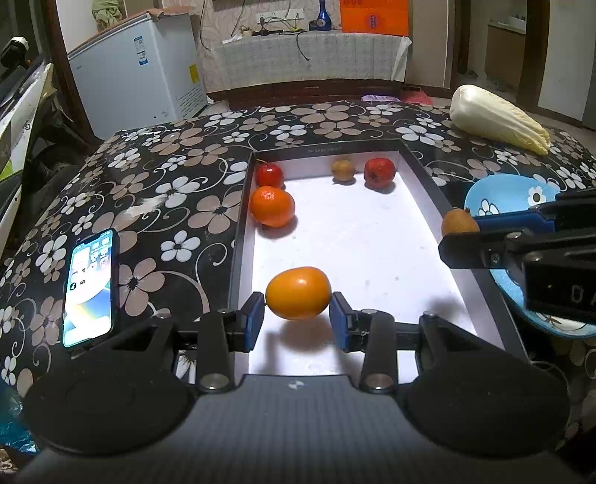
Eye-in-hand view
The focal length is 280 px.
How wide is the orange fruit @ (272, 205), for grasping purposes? around 41 millimetres
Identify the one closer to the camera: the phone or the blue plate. the phone
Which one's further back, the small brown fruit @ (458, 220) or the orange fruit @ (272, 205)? the orange fruit
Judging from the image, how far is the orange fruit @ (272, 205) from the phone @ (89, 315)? around 203 millimetres
